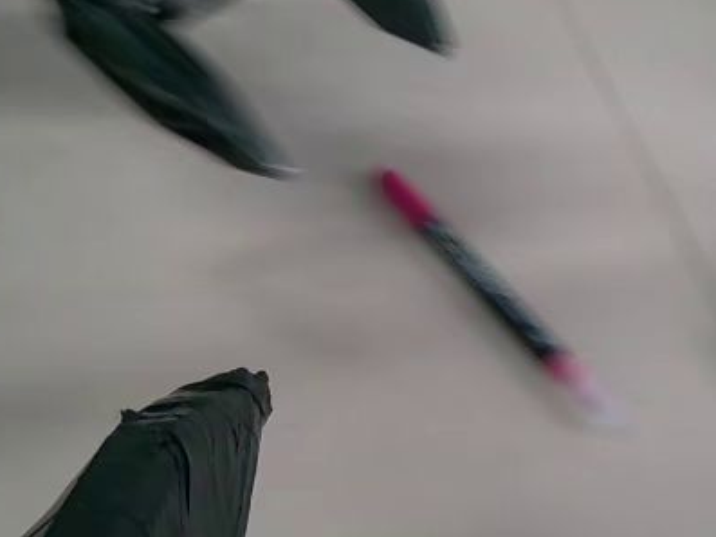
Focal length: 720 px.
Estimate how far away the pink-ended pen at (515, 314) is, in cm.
29.0
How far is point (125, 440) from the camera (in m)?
0.07
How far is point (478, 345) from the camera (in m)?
0.27
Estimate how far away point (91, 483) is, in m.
0.07
